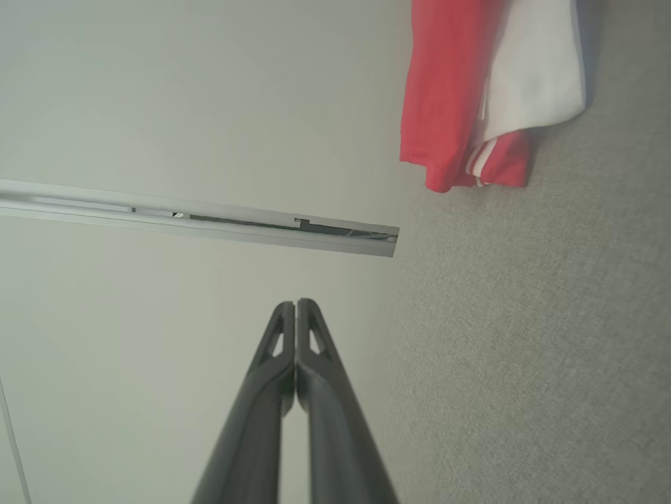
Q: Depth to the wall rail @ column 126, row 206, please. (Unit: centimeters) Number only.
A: 71.3
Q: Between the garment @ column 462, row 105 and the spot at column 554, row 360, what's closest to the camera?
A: spot at column 554, row 360
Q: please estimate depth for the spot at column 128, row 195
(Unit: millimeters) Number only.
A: 713
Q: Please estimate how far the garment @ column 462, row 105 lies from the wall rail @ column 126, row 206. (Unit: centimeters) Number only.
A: 70.4
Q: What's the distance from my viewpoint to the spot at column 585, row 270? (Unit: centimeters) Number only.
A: 18.4
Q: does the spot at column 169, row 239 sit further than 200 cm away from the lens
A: no
